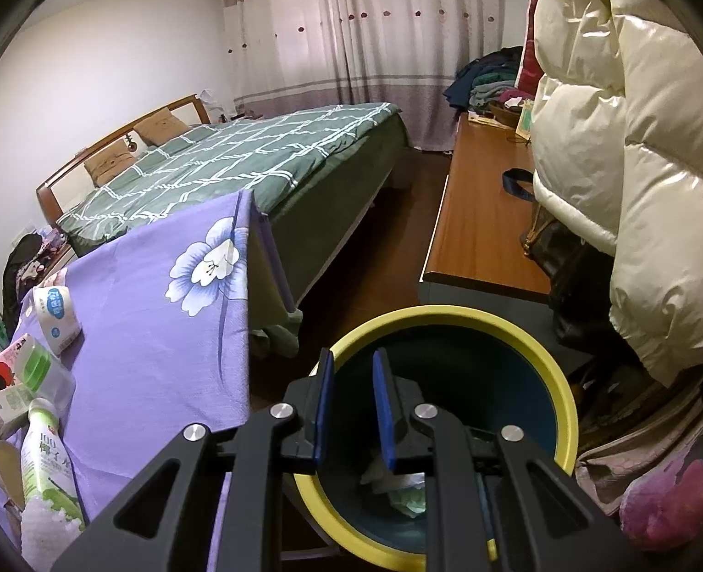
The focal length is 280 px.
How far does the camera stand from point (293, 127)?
1.479 m

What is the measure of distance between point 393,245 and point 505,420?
4.349 ft

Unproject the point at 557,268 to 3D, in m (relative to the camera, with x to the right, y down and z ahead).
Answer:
(0.366, -0.031, 0.403)

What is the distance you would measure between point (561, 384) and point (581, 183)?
0.548 ft

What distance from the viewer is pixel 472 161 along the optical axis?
838mm

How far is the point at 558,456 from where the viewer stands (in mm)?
147

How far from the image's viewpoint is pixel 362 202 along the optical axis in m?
1.289

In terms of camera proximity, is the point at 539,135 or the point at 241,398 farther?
the point at 539,135

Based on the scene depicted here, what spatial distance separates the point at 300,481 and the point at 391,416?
0.464ft

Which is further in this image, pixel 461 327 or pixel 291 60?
pixel 291 60

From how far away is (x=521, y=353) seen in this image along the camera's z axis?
0.731 ft

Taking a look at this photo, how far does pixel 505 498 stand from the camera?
1.82 inches

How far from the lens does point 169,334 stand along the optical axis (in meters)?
0.215

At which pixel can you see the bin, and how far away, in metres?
(508, 385), 0.242 metres

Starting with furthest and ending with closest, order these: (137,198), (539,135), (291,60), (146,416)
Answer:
(291,60), (137,198), (539,135), (146,416)

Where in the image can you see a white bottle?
(48,474)

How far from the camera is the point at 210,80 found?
2256mm

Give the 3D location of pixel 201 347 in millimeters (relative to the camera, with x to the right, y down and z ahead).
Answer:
(-122, 49, 201)

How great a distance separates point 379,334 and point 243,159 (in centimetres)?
117.9
